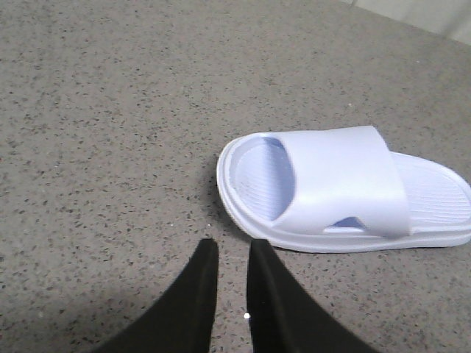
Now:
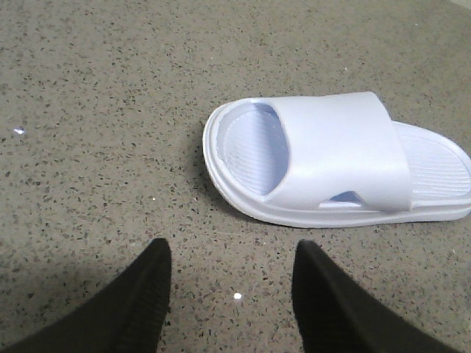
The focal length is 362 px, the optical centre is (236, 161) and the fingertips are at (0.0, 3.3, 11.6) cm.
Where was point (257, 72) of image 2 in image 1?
[267, 109]
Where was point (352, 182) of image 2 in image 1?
[353, 208]
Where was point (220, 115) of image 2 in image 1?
[233, 148]
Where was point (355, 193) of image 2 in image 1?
[357, 219]
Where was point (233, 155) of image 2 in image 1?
[244, 184]
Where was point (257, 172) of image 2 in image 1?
[267, 200]
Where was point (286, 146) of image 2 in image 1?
[293, 176]
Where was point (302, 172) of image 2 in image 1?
[306, 199]
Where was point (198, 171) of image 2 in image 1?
[212, 199]
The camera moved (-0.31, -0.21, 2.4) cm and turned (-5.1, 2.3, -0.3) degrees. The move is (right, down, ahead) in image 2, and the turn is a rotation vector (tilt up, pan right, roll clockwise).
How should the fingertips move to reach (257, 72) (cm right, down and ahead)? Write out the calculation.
Same point in image 1: (267, 109)
Lens distortion: small
Without the rotation = (267, 109) rotated by (5.1, -2.3, 0.3) degrees = (253, 76)
Disparity in x = 253 - 257 = -4 px, too small to triangulate
Depth ≈ 31.8 cm
Right of the camera = (x - centre x) * depth / focal length = (257 - 236) * 31.8 / 362 = 1.8 cm
Down from the camera = (y - centre y) * depth / focal length = (72 - 161) * 31.8 / 362 = -7.8 cm
From the fingertips = (right, down, depth) - fingertips = (1.8, -7.8, 31.8) - (0.0, 3.3, 11.6) = (1.8, -11.1, 20.2) cm
Would the fingertips close on that exact spot? no
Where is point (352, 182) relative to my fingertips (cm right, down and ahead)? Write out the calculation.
Same point in image 1: (353, 208)
Lens distortion: small
Without the rotation = (353, 208) rotated by (5.1, -2.3, 0.3) degrees = (336, 176)
Disparity in x = 336 - 352 = -16 px
Pixels from centre = 336 - 236 = 100 px
Depth = (focal length * move right - pixels from centre * move ahead) / disparity = (362 * (-0.31) - 100 * 2.4) / (-16) = (-112.22 - 240) / (-16) = -352.22 / (-16) = 22.0 cm
Right of the camera = (x - centre x) * depth / focal length = (352 - 236) * 22.0 / 362 = 7.0 cm
Down from the camera = (y - centre y) * depth / focal length = (182 - 161) * 22.0 / 362 = 1.3 cm
From the fingertips = (right, down, depth) - fingertips = (7.0, 1.3, 22.0) - (0.0, 3.3, 11.6) = (7.0, -2.0, 10.4) cm
Would the fingertips close on that exact spot? no
